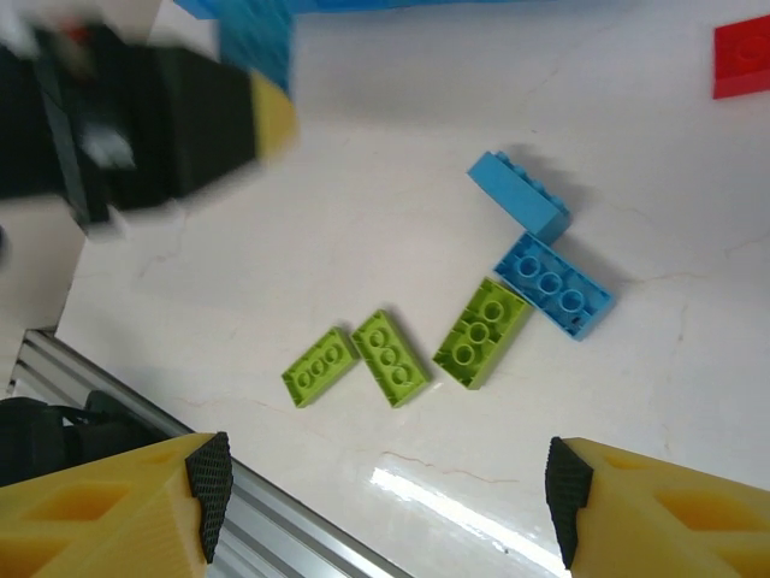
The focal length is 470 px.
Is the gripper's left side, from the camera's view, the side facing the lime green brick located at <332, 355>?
yes
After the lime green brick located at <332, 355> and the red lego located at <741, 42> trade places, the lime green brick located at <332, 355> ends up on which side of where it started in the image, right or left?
right
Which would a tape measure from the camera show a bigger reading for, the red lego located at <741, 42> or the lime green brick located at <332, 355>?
the lime green brick
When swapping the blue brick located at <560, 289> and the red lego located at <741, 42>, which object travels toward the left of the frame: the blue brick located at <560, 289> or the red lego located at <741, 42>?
the red lego
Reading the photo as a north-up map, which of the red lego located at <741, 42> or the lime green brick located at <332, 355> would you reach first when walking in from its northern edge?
the red lego
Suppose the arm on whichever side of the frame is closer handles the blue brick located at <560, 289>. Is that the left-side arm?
no
